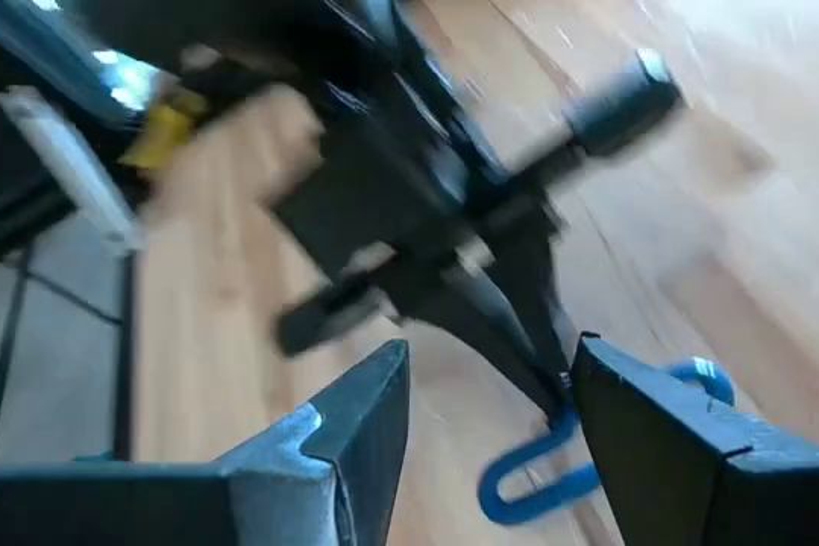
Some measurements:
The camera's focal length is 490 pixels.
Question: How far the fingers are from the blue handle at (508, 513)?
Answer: I estimate 10.9 cm.

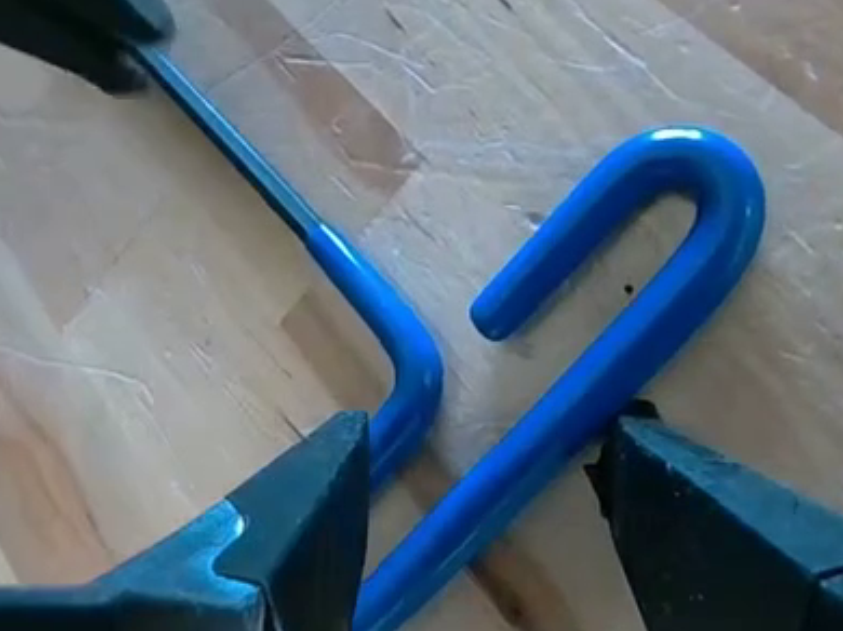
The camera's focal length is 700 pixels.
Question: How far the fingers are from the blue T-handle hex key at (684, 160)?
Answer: I estimate 4.9 cm.

